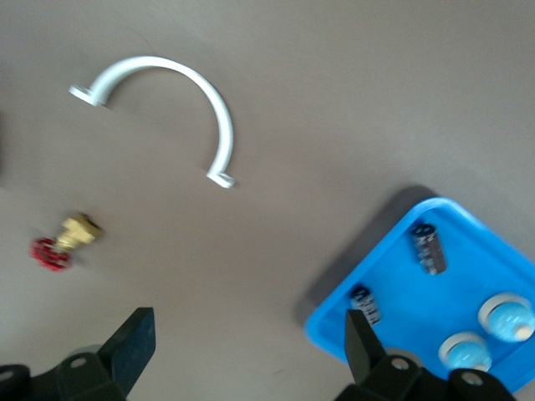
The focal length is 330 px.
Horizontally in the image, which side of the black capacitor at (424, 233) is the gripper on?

left

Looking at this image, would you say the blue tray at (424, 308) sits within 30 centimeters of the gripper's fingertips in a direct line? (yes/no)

No

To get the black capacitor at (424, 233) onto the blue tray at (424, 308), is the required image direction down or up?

down

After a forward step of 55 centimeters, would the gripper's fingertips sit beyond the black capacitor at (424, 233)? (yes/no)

Yes

